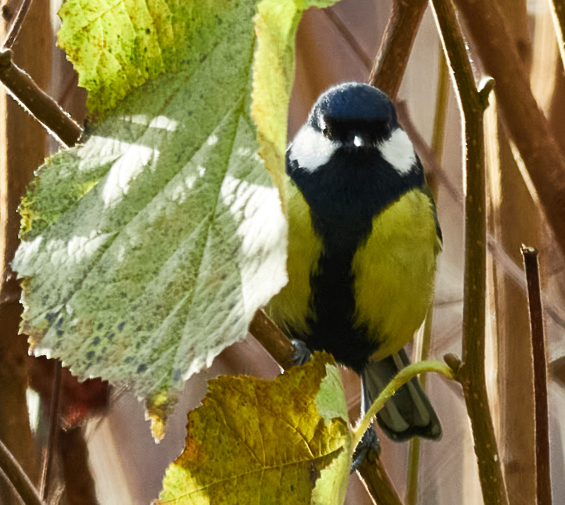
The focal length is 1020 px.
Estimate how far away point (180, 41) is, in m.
0.141
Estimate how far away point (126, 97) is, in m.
0.142
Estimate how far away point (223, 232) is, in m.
0.136
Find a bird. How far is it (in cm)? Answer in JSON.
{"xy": [361, 251], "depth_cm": 28.5}
